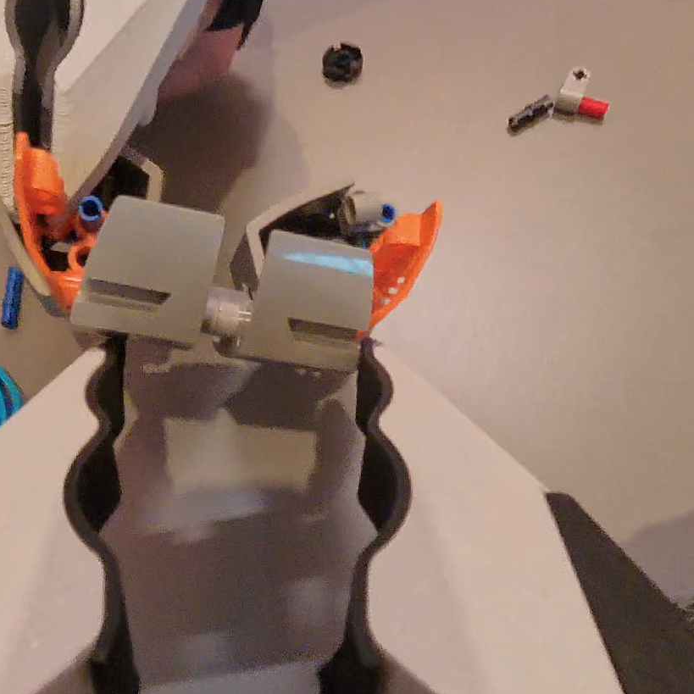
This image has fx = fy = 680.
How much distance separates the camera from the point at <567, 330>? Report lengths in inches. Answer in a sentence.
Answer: Relative to the camera, the point at <567, 330> sits at a depth of 9.2 in.
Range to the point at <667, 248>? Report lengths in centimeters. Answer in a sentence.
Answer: The point at <667, 248> appears at a camera distance of 24.7 cm.
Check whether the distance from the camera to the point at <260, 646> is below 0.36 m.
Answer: yes
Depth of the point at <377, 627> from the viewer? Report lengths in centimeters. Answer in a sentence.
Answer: The point at <377, 627> is at a depth of 7.2 cm.
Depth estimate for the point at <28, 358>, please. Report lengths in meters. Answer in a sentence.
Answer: The camera is separated from the point at <28, 358> by 0.226 m.
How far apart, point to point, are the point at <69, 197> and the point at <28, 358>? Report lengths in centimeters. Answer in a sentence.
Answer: Measured in 3D, the distance from the point at <69, 197> to the point at <28, 358> is 11.5 cm.
